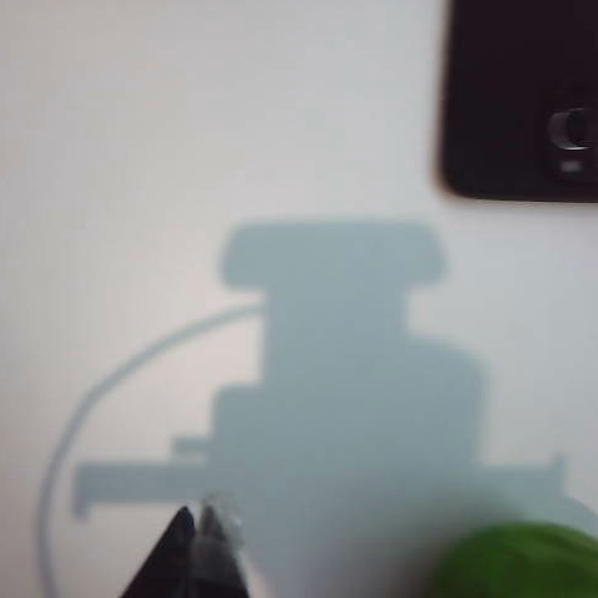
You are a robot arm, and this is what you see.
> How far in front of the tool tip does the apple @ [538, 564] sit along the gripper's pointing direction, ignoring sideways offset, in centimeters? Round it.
Around 4 centimeters
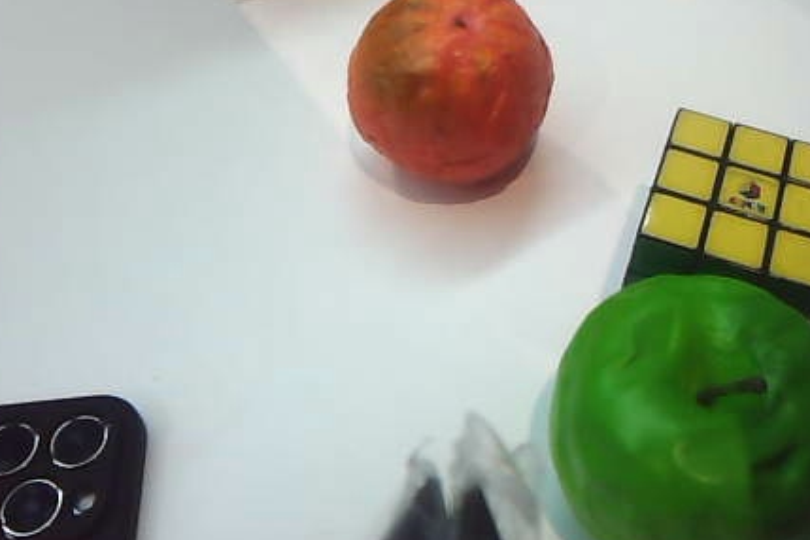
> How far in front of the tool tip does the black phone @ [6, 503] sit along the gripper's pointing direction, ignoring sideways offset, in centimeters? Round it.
Around 10 centimeters
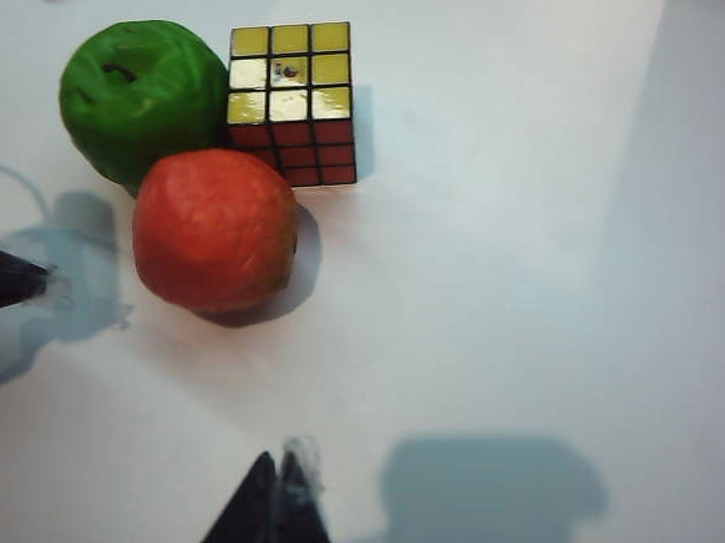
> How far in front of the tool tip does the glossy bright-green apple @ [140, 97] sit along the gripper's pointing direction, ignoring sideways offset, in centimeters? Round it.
Around 18 centimeters
